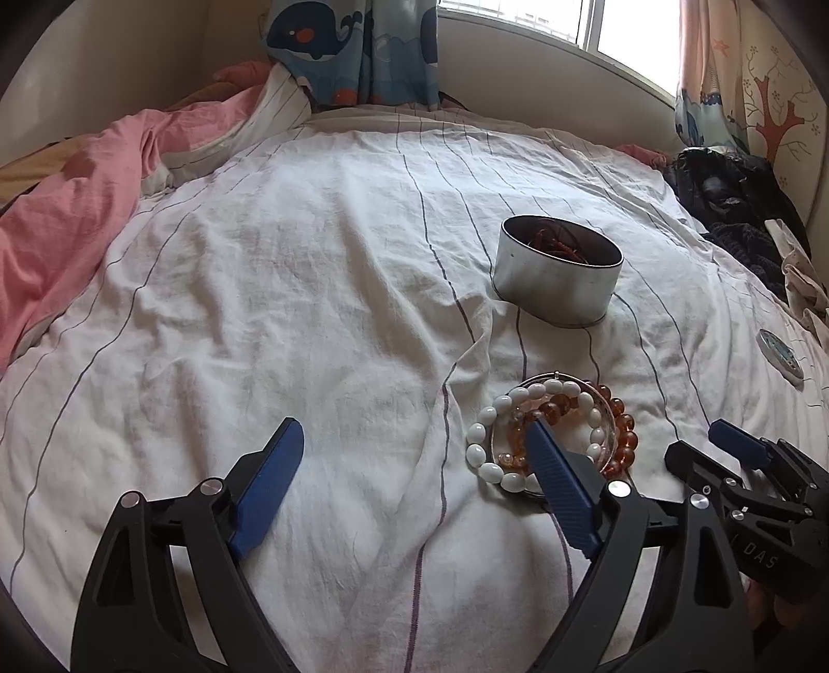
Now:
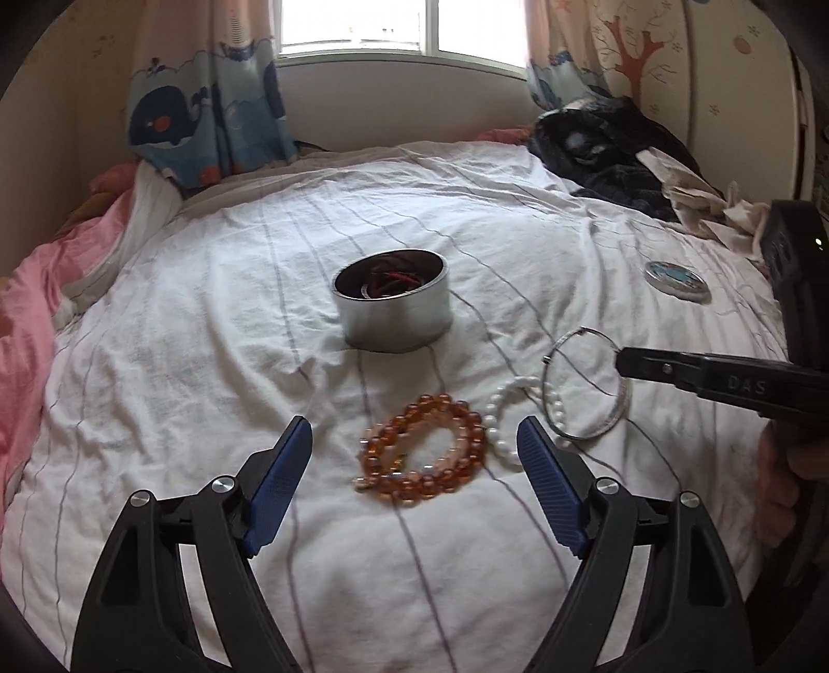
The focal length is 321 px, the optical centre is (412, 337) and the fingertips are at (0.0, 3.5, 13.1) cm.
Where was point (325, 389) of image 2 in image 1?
[489, 336]
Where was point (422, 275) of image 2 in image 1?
[584, 256]
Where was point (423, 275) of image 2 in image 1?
[585, 256]
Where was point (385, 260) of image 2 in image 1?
[550, 226]
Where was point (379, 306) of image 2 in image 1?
[553, 266]
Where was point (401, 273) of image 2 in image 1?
[565, 246]
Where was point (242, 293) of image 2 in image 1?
[381, 207]
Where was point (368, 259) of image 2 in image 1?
[535, 218]
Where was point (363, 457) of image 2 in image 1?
[512, 430]
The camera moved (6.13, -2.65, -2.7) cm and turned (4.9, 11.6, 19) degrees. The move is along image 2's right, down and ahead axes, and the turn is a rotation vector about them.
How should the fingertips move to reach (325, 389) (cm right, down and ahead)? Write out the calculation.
In image 1: (489, 336)
Lens distortion: small
With the camera's turn undone = (489, 336) rotated by (-4.9, -11.6, -19) degrees = (424, 349)
Shift in x = 424 - 325 = 99 px
Pixels from centre = 424 - 412 = 12 px
Depth = (focal length * move right - pixels from centre * move ahead) / shift = (321 * 6.13 - 12 * (-2.7)) / 99 = (1967.73 - (-32.4)) / 99 = 2000.13 / 99 = 20.2 cm
Right of the camera: about -5.7 cm
Down from the camera: about 3.4 cm
From the fingertips = (right, down, depth) - fingertips = (-5.7, 3.4, 20.2) - (0.0, 3.5, 13.1) = (-5.7, -0.1, 7.1) cm
If I closed now, would that point be between the fingertips? no
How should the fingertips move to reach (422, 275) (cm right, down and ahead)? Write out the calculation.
In image 1: (584, 256)
Lens distortion: too large to triangulate
Estimated depth: about 29.5 cm
Right of the camera = (x - centre x) * depth / focal length = (422 - 412) * 29.5 / 321 = 0.9 cm
Down from the camera = (y - centre y) * depth / focal length = (275 - 337) * 29.5 / 321 = -5.7 cm
From the fingertips = (right, down, depth) - fingertips = (0.9, -5.7, 29.5) - (0.0, 3.5, 13.1) = (0.9, -9.2, 16.4) cm
If I closed now, would that point be between the fingertips? no
